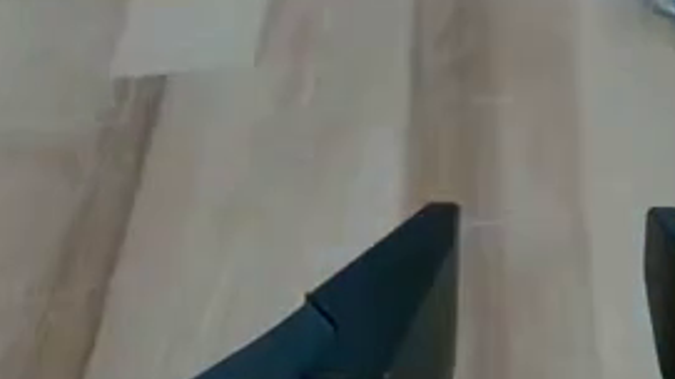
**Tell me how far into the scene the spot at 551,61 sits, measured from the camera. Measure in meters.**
0.204 m.

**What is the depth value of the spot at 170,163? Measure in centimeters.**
22.1 cm.

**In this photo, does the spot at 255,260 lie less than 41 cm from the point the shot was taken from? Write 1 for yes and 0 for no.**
1

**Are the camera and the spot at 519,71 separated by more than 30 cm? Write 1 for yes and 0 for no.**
0

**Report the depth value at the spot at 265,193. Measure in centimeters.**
20.8 cm.

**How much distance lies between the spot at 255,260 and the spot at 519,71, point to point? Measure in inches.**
3.2 in.

